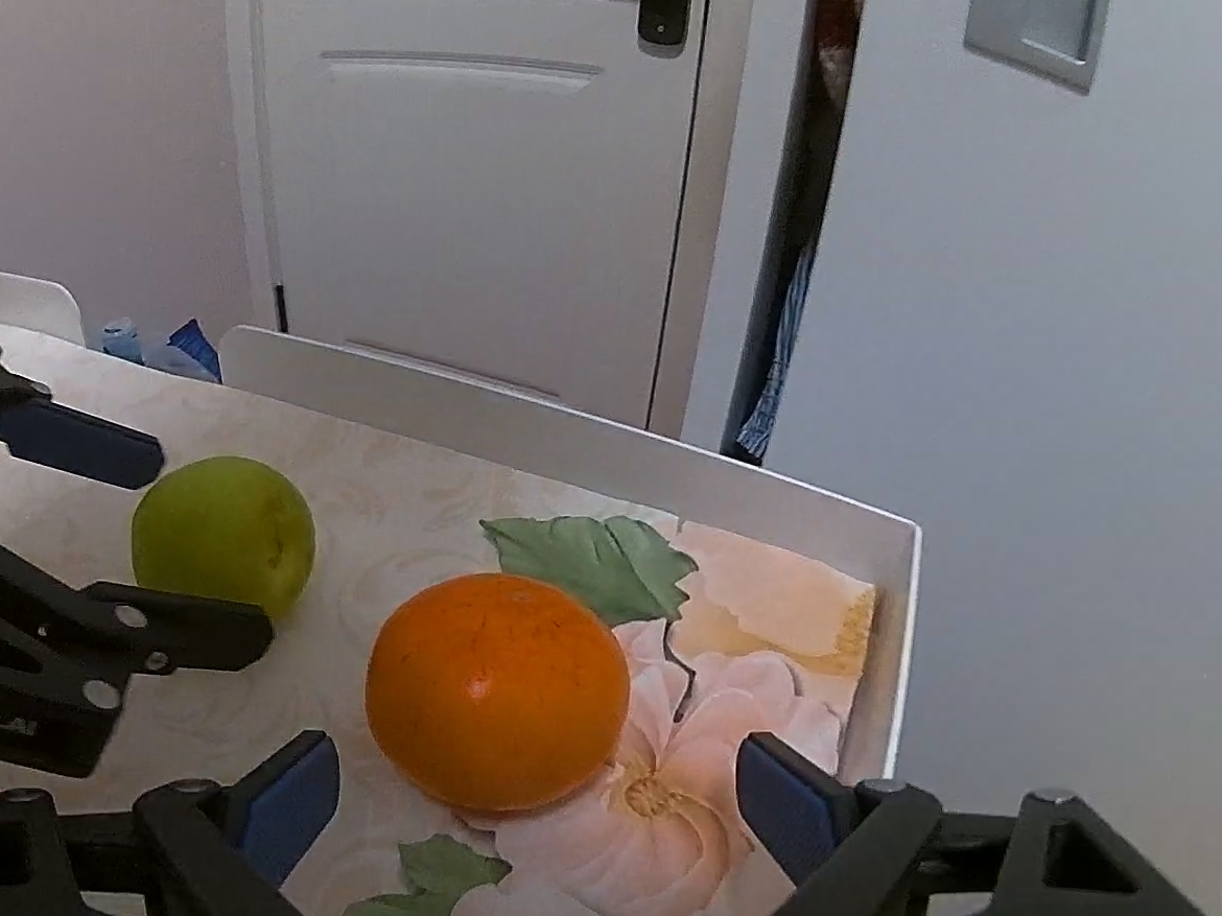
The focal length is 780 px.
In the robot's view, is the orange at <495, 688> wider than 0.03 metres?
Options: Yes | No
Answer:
Yes
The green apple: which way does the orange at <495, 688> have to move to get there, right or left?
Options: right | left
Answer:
left
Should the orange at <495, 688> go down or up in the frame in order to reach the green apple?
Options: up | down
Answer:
up
